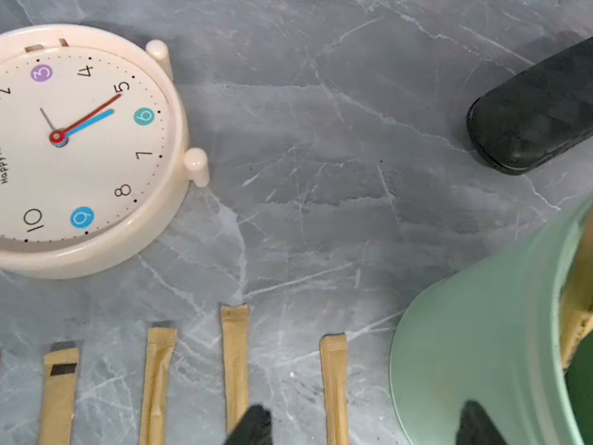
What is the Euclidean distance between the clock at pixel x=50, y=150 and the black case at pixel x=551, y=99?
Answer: About 0.295 m apart.
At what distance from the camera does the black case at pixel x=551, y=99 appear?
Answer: Depth: 0.269 m.
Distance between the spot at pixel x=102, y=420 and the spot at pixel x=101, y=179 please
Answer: Close to 0.109 m.
